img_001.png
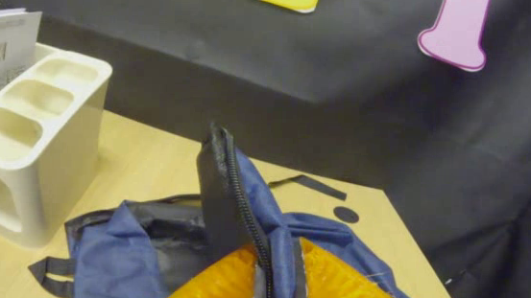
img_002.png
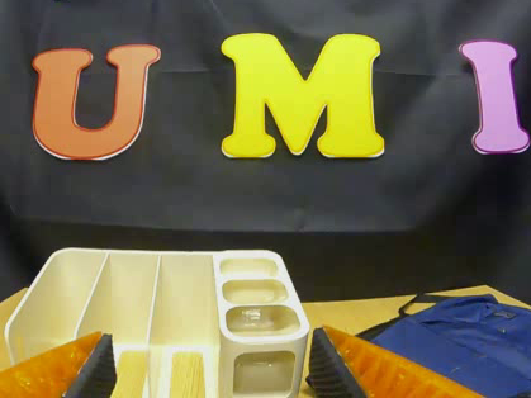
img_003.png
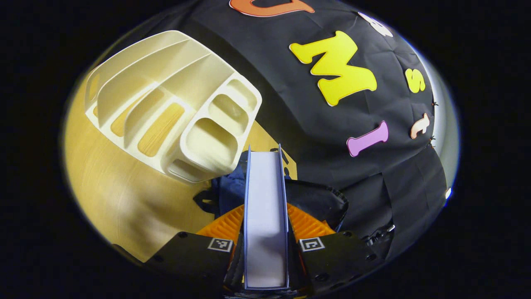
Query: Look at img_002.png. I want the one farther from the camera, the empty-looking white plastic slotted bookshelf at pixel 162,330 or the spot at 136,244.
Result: The spot at 136,244
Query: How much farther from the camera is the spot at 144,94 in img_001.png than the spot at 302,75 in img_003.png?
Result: 0.22 m
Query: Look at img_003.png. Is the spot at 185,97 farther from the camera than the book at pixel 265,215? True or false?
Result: True
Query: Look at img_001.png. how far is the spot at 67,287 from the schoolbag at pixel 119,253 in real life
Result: 0.08 m
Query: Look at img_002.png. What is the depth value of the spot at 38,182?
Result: 0.77 m
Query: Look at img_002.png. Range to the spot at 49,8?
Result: 0.75 m
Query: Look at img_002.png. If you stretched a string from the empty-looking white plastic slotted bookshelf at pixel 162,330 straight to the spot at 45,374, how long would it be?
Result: 0.52 m
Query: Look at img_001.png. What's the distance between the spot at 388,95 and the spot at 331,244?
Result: 0.36 m
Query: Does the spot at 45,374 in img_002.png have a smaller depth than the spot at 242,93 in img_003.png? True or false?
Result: True
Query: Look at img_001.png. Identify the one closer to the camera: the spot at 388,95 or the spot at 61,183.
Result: The spot at 61,183
